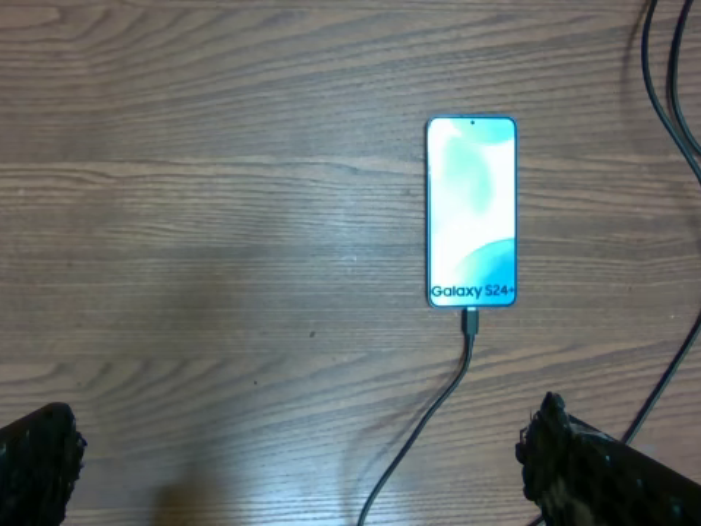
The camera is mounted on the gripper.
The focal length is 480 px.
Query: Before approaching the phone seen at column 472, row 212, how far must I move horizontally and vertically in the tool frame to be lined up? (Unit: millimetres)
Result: 134 mm to the right, 63 mm down.
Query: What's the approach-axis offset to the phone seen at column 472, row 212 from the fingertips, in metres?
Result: 0.303 m.
